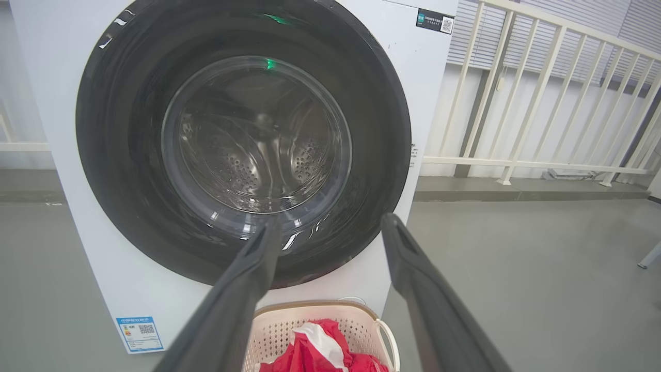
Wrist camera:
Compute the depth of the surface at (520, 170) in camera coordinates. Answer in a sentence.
Looking through the camera, the surface at (520, 170) is about 164.1 centimetres away.
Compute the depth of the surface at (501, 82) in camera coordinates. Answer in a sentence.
Looking through the camera, the surface at (501, 82) is about 138.8 centimetres away.
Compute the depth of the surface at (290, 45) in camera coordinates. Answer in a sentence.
Looking through the camera, the surface at (290, 45) is about 34.4 centimetres away.
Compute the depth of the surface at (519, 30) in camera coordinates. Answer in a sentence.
Looking through the camera, the surface at (519, 30) is about 127.8 centimetres away.
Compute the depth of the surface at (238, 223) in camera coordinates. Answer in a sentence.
Looking through the camera, the surface at (238, 223) is about 47.4 centimetres away.
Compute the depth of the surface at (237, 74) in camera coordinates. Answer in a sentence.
Looking through the camera, the surface at (237, 74) is about 37.1 centimetres away.
